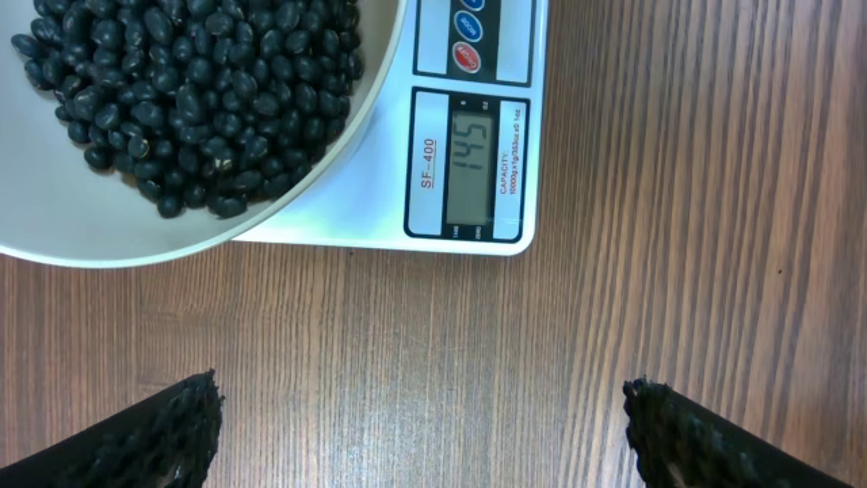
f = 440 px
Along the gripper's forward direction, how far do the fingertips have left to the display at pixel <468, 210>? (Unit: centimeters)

11.8 centimeters

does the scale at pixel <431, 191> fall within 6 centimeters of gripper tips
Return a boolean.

False

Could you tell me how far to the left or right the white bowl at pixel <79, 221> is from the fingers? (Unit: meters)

0.118 meters left

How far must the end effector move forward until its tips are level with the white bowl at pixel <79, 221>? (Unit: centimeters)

6.3 centimeters

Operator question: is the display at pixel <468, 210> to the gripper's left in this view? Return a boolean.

False

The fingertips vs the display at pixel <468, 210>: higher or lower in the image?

Lower

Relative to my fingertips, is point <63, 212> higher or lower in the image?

Higher

